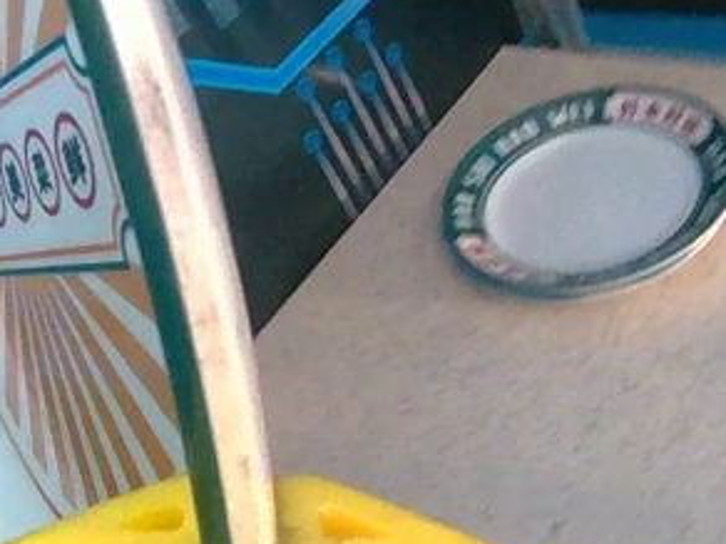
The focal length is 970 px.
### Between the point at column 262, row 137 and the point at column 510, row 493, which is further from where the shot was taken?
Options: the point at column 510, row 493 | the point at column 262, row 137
the point at column 262, row 137

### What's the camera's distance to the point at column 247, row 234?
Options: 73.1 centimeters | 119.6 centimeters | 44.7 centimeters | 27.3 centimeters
73.1 centimeters

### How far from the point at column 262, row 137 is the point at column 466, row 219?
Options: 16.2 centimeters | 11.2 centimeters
16.2 centimeters

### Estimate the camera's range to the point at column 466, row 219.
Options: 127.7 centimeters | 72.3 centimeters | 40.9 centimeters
72.3 centimeters

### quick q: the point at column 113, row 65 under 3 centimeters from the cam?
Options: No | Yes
No

